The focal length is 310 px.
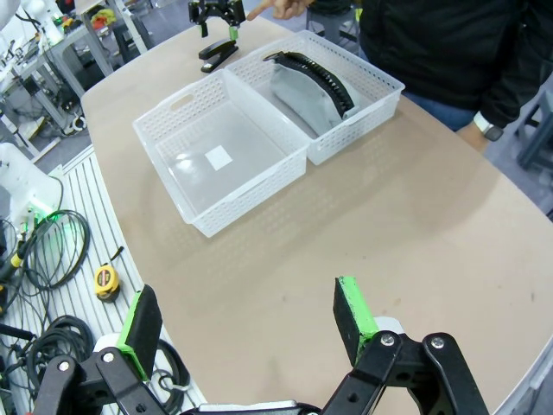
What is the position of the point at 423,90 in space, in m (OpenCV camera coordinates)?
(0.303, -0.252, 0.545)

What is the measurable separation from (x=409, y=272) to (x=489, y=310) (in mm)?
129

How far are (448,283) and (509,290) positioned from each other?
93 mm

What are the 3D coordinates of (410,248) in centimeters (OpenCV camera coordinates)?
(20.1, 4.6, 42.5)

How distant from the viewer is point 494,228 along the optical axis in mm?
382

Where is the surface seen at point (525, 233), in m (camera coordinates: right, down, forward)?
(0.378, 0.024, 0.361)

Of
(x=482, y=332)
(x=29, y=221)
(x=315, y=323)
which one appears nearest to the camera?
(x=482, y=332)

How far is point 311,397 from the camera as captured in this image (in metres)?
0.363

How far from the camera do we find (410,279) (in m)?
0.401

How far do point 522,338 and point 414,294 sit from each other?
0.171 m

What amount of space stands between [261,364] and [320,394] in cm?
9.6

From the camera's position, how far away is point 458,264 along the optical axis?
384mm

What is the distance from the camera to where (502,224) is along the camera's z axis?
37.8 cm

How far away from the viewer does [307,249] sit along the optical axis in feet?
1.606

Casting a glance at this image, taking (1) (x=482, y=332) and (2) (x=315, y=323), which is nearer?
(1) (x=482, y=332)

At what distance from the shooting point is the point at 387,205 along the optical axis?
477 mm

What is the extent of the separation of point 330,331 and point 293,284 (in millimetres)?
95

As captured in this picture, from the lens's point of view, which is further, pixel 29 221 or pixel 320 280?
pixel 29 221

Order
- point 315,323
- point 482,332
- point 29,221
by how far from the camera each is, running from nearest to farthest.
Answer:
1. point 482,332
2. point 315,323
3. point 29,221

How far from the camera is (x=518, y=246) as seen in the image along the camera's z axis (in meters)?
0.357

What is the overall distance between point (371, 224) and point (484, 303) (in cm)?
21.0

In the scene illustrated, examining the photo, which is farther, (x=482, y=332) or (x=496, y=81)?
(x=496, y=81)

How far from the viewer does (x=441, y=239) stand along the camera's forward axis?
1.347 ft
